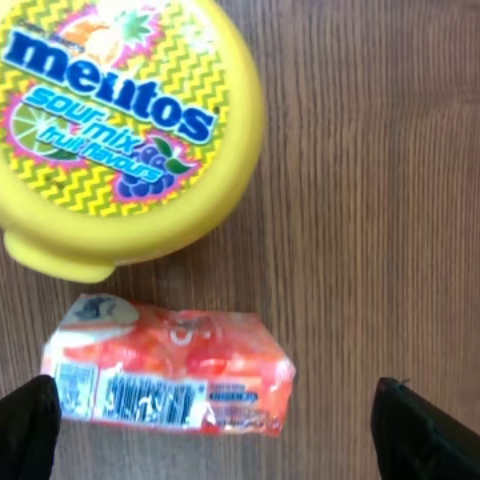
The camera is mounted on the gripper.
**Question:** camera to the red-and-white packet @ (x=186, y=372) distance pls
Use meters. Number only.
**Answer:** 0.124

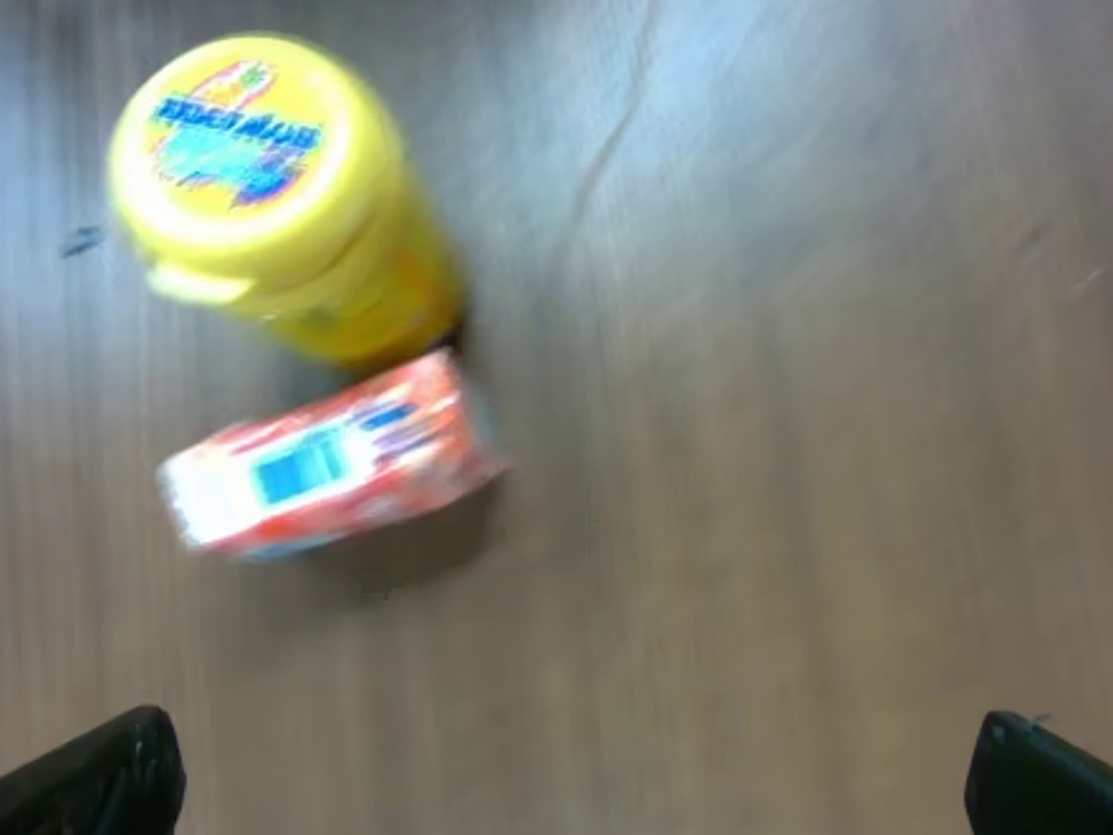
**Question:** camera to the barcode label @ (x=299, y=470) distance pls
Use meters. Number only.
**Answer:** 0.201

